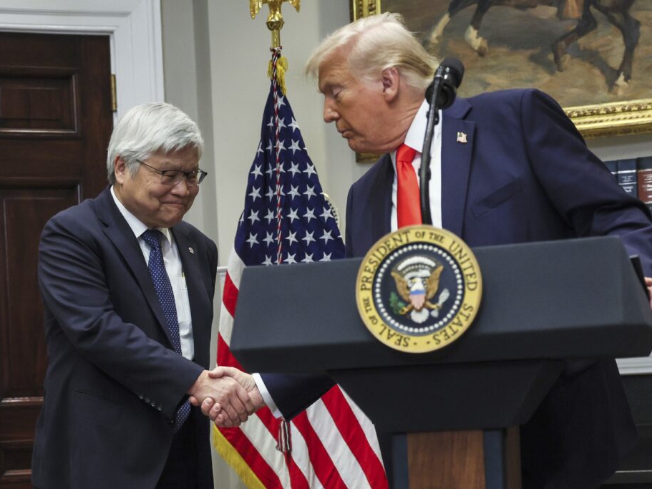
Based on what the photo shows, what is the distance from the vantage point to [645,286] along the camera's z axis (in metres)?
1.37

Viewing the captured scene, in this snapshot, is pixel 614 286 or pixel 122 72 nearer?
pixel 614 286

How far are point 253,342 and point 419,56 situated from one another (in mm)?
1091

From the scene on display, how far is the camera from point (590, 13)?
16.1ft

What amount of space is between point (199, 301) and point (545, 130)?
4.44ft

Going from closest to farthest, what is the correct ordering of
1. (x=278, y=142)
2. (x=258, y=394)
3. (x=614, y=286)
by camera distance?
(x=614, y=286) → (x=258, y=394) → (x=278, y=142)

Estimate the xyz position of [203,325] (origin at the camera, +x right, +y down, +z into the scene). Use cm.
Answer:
(-37, 24, 296)

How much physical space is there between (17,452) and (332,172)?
215 cm

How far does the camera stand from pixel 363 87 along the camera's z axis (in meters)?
2.21

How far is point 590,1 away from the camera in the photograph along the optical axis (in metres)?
4.92

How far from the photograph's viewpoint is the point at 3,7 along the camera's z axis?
5.09 meters

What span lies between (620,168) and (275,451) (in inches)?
83.3

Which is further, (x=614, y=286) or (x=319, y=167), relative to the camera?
(x=319, y=167)

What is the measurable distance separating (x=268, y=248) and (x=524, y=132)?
8.67 feet

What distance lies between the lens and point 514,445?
1372mm

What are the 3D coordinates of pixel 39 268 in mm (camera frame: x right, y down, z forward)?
(-855, 73, 2938)

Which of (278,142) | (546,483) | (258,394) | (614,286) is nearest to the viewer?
(614,286)

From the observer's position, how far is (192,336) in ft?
9.61

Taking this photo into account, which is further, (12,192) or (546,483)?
(12,192)

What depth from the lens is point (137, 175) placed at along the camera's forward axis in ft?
9.72

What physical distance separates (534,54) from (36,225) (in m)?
2.71

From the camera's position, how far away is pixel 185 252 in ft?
9.96

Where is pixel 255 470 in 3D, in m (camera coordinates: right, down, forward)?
(-0.31, 0.97, 4.25)
